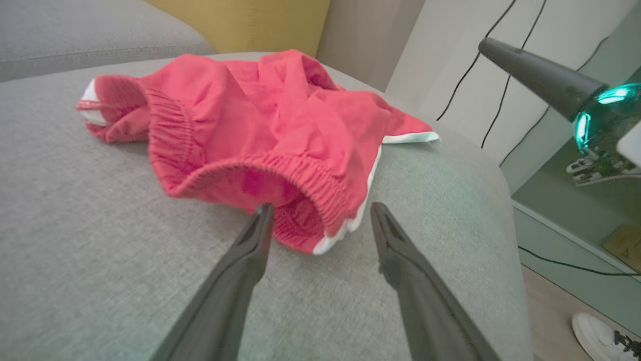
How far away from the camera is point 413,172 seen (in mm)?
270

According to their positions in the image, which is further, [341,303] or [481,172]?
[481,172]

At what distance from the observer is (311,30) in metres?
0.694

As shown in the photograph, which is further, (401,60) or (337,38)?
(401,60)

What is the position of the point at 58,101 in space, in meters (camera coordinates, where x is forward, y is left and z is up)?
(0.172, 0.196, 0.068)

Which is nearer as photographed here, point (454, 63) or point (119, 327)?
point (119, 327)

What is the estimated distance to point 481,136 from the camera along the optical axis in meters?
0.870

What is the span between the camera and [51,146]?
0.141 metres

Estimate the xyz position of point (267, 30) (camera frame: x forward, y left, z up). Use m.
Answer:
(0.561, 0.124, 0.375)

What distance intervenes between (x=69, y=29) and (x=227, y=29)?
273 millimetres

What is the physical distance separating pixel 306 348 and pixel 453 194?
229 millimetres

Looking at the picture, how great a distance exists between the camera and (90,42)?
1.137 ft

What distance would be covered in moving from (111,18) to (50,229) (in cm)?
48.5

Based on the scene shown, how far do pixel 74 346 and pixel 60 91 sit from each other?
0.663ft

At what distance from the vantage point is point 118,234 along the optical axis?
11.7cm

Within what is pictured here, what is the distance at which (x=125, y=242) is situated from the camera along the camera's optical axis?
0.116m

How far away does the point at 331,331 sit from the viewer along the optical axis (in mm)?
118
